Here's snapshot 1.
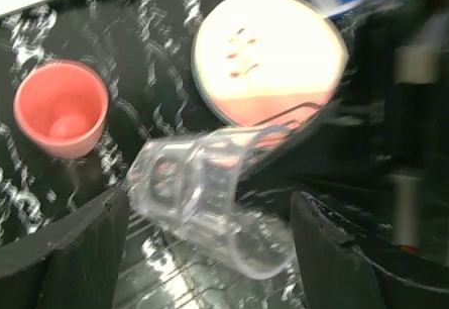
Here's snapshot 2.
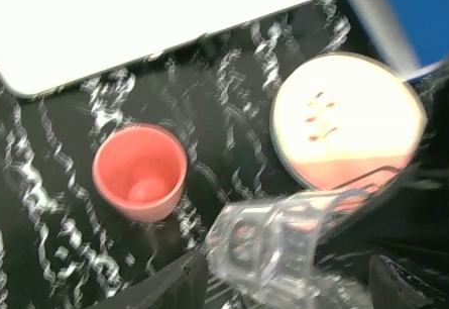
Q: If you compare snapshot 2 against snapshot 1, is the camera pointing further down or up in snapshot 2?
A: Up
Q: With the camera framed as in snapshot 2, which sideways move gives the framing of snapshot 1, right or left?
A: Right
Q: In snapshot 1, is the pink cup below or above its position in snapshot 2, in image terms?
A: Above
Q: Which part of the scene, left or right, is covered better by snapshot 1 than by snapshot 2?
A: Right
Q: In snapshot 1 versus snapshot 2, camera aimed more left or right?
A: Right
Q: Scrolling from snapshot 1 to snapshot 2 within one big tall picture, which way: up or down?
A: Up
